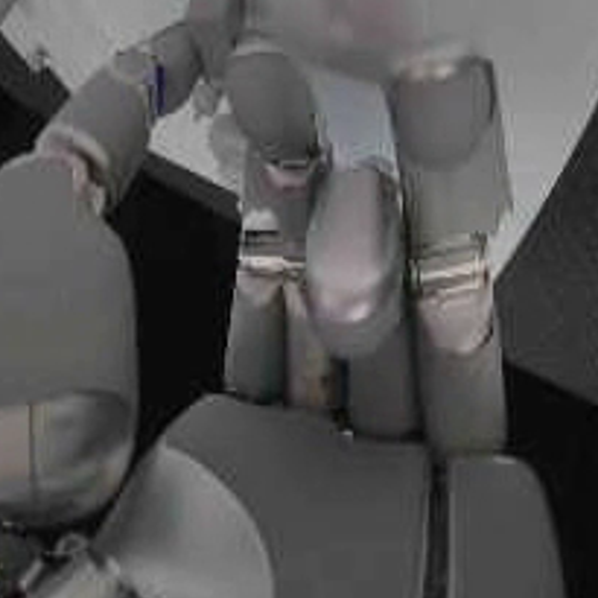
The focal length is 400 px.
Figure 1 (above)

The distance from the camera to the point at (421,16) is nine centimetres.
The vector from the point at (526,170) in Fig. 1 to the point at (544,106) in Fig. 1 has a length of three centimetres.
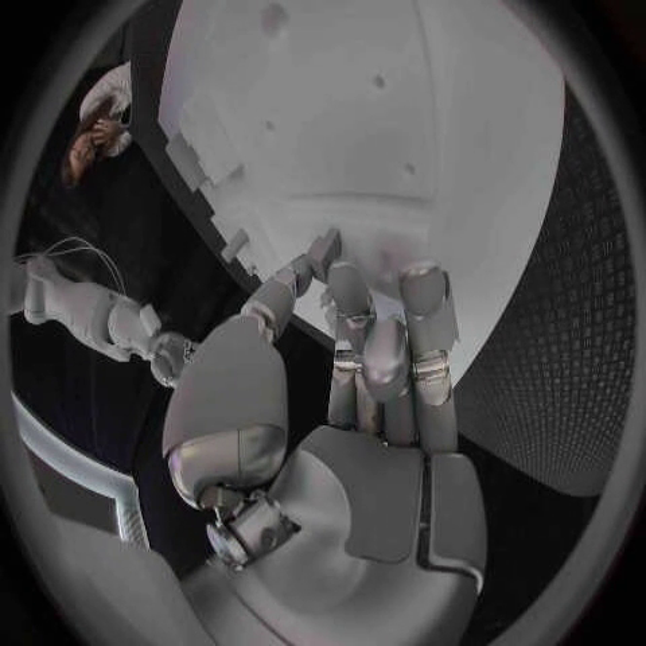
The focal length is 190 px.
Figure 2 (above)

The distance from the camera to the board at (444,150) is five centimetres.
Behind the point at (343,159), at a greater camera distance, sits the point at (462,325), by four centimetres.
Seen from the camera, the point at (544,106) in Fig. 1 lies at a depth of eleven centimetres.
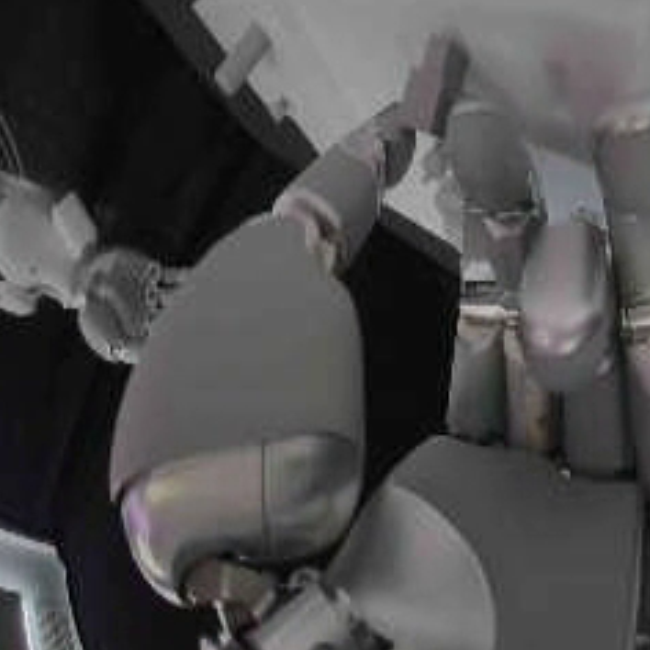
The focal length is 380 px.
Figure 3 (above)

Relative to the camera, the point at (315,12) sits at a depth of sixteen centimetres.
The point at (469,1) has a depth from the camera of eight centimetres.
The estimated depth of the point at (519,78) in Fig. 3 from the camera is nine centimetres.
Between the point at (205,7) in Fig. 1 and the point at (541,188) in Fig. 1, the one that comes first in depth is the point at (205,7) in Fig. 1.
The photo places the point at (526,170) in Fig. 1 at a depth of thirteen centimetres.
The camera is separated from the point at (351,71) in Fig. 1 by twelve centimetres.
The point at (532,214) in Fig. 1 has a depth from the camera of fifteen centimetres.
